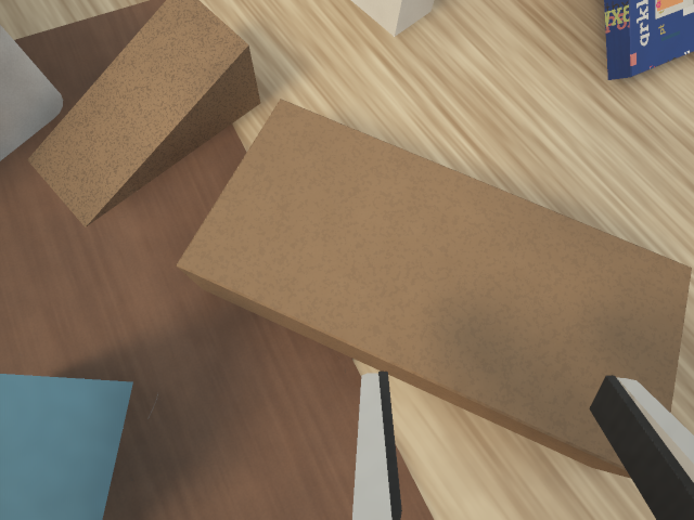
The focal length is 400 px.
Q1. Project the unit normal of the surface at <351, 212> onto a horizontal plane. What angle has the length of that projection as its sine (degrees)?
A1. 0°

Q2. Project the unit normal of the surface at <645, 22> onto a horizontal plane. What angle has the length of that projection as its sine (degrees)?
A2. 39°

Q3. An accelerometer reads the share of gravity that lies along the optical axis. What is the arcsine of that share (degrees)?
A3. 71°

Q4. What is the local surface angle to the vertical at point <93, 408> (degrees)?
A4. 0°

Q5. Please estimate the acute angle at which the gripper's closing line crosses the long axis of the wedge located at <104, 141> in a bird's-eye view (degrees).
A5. 46°

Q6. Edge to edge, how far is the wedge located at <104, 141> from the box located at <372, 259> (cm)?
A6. 2.9 cm

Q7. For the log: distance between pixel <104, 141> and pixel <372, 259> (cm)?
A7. 13.7 cm

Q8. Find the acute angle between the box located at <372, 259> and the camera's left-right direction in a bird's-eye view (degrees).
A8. 24°

